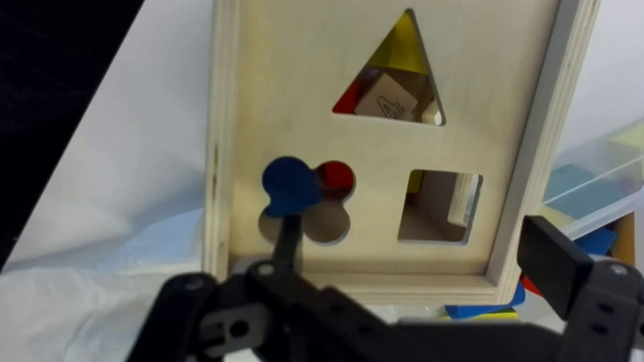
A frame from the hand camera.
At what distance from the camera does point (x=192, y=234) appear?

0.251 m

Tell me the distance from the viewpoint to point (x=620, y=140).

0.309 m

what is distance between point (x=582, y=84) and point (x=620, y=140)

0.053 m

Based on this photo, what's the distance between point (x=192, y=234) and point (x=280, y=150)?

0.122 m

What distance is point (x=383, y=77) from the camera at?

0.240 m

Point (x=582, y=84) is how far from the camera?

0.309 m

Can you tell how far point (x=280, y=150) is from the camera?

0.157 m

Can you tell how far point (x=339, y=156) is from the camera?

0.162 m

